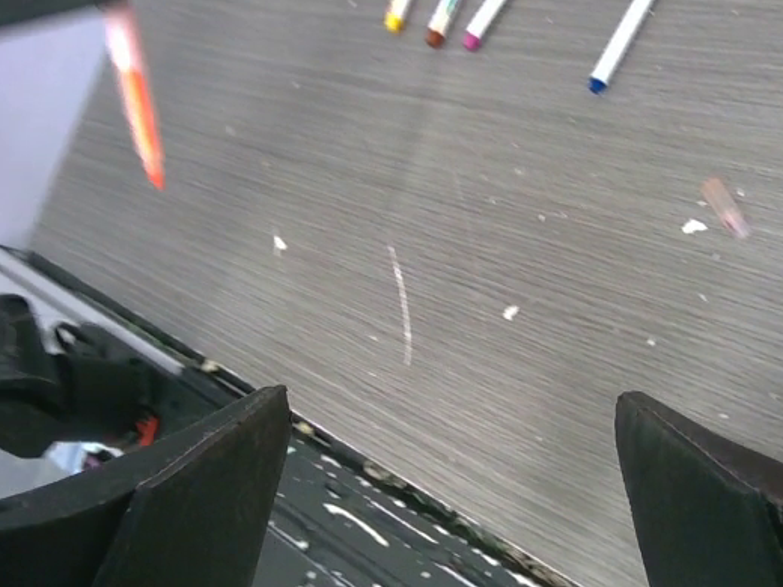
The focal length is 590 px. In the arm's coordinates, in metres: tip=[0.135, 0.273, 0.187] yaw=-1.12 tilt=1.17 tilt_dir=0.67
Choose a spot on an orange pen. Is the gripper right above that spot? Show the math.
Orange pen: at (121, 17)
Spot straight below the gripper: (613, 439)
Error right in the image ≈ -0.114 m
Error up in the image ≈ 0.139 m
Image right, in the arm's axes = (cos(yaw), sin(yaw)) = (cos(-1.12), sin(-1.12)) = (0.436, -0.900)
Image up, in the arm's axes = (-sin(yaw), cos(yaw)) = (0.900, 0.436)
Move = error right · image right + error up · image up = -0.114 · (0.436, -0.900) + 0.139 · (0.900, 0.436) = (0.075, 0.163) m
New position = tip + move = (0.135, 0.273) + (0.075, 0.163) = (0.210, 0.436) m
Length of the move = √(0.075² + 0.163²) = 0.179 m
Lined up (within 0.02 m)? 0.179 ≥ 0.02, so no
